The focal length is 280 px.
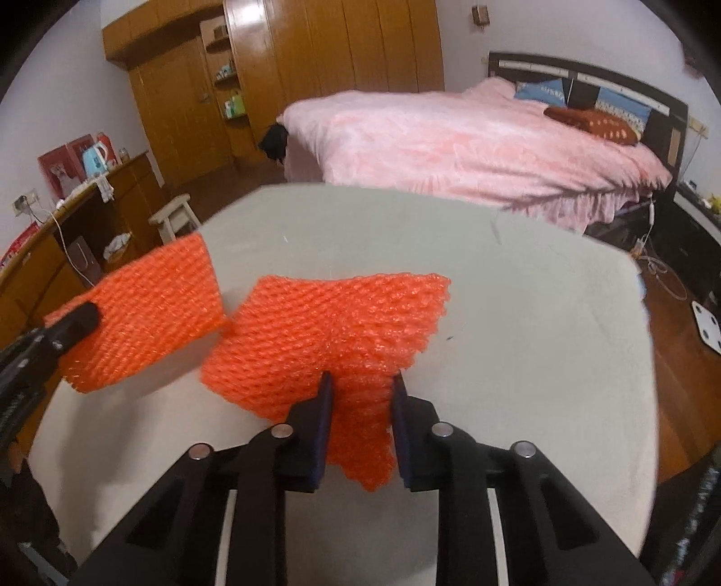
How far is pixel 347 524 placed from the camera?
0.105 metres

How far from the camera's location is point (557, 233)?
241mm

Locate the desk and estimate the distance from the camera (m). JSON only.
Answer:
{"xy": [518, 280], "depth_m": 0.202}

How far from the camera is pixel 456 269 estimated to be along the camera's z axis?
21.9 cm

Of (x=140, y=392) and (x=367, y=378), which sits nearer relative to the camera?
(x=367, y=378)

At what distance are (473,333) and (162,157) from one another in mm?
3769

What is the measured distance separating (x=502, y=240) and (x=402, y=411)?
0.723 ft

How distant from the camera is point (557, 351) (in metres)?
0.152

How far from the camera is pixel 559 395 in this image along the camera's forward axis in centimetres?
13.2

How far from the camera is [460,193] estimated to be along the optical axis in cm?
44.5

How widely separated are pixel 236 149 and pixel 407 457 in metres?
3.334

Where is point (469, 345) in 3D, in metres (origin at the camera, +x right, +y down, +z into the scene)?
(0.070, 0.025, 0.168)

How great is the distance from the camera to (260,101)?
2060 millimetres

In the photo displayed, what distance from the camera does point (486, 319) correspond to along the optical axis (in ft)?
0.591

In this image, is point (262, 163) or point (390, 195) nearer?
point (390, 195)

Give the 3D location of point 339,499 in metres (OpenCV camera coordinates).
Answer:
(-0.011, 0.097, 0.115)

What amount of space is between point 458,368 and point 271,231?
0.255 metres

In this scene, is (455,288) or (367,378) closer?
(367,378)
